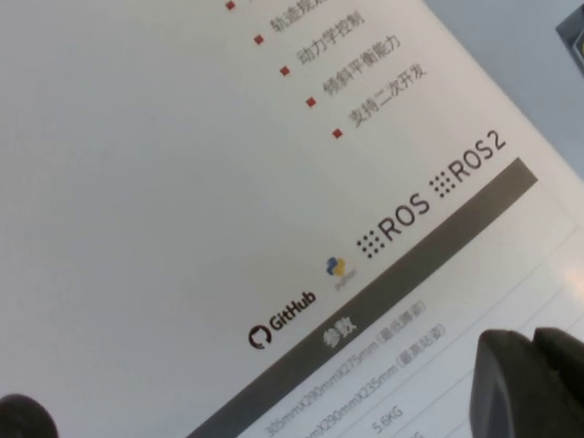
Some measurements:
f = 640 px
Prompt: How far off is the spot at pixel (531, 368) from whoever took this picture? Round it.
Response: 10 cm

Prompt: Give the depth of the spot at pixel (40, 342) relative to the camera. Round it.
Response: 18 cm

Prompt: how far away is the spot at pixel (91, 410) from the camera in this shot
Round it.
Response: 18 cm

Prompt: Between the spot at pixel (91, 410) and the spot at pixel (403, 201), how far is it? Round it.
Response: 11 cm

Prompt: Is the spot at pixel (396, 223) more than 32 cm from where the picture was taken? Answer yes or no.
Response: No

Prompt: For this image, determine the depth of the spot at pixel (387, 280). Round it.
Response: 18 cm

